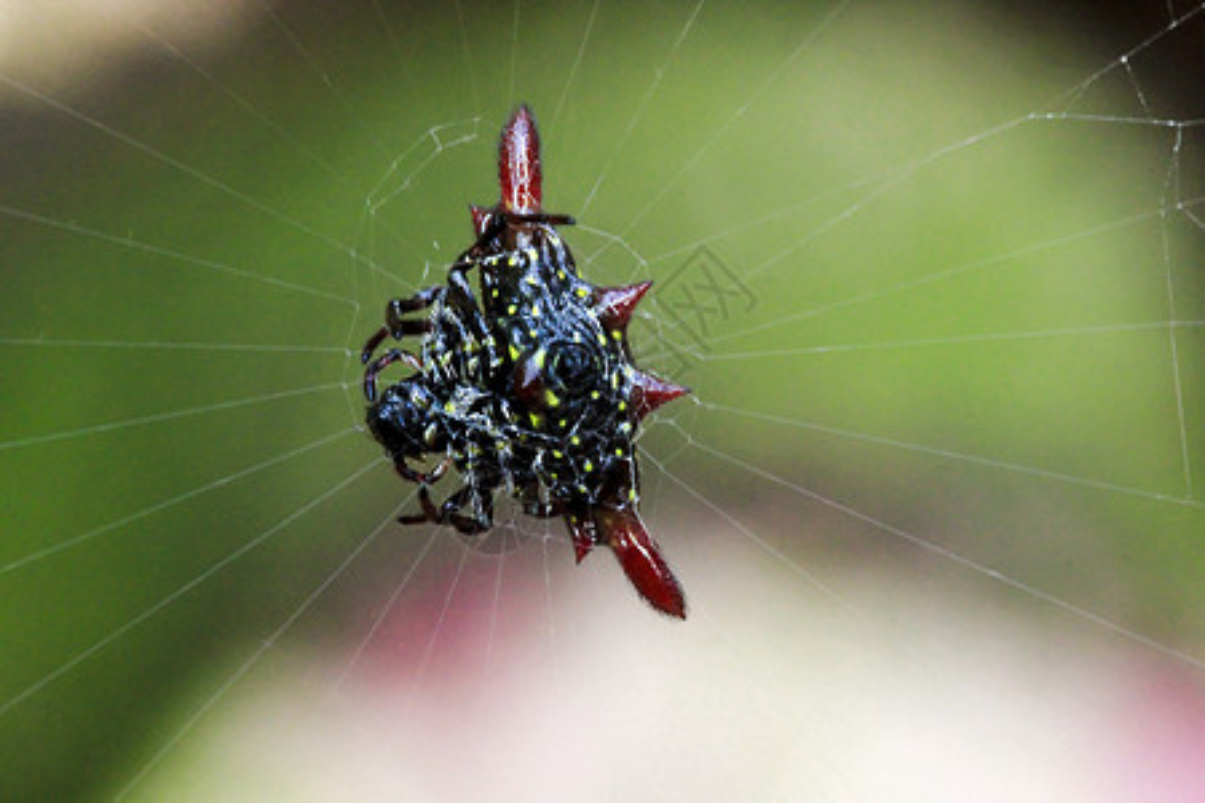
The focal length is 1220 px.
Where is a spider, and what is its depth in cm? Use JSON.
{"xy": [523, 384], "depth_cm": 3.0}
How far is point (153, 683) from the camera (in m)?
0.044
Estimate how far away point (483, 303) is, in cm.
3.0
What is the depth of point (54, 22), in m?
0.043
